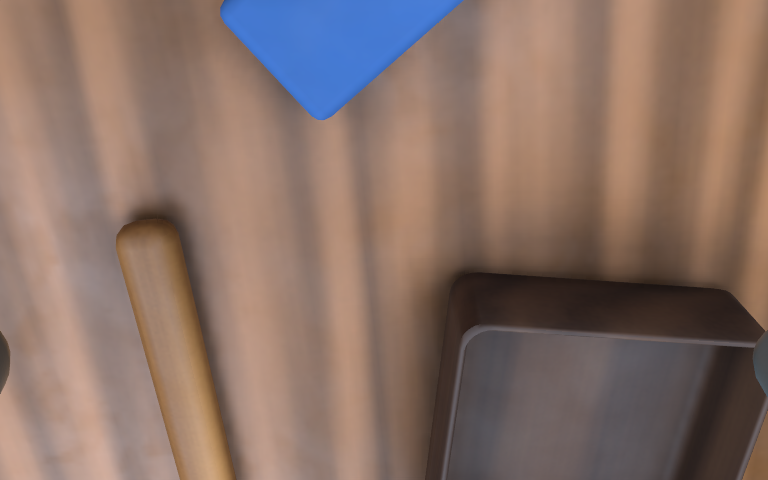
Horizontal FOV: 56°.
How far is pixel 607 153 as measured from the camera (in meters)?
0.277

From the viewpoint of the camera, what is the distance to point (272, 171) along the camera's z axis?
0.280m

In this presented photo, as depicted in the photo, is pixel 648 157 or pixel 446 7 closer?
pixel 446 7

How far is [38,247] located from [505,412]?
211mm

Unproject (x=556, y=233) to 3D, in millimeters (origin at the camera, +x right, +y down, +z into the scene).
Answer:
(69, -3, 291)

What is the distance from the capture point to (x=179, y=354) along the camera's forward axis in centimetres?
29.4

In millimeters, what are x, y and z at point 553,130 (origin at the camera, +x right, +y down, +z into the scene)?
(64, -41, 274)

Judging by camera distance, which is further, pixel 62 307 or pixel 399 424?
pixel 399 424

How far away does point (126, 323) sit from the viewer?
1.013ft

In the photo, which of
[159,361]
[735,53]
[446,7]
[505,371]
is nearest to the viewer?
[446,7]

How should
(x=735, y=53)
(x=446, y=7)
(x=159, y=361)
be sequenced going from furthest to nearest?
(x=159, y=361) > (x=735, y=53) > (x=446, y=7)

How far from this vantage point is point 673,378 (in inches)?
12.50

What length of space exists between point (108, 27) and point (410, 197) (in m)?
0.126

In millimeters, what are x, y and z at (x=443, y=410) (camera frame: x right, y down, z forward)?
(24, 68, 290)

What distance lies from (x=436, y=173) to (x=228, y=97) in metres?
0.083

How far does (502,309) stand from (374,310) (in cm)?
6.2

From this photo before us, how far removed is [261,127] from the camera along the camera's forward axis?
0.273 metres

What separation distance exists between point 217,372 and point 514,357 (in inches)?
5.12

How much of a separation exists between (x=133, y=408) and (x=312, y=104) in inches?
6.87

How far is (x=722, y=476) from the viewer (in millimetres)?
297

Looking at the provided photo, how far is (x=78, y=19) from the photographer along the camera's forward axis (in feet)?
0.841

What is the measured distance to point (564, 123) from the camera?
0.894 feet

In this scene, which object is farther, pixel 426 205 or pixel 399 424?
pixel 399 424
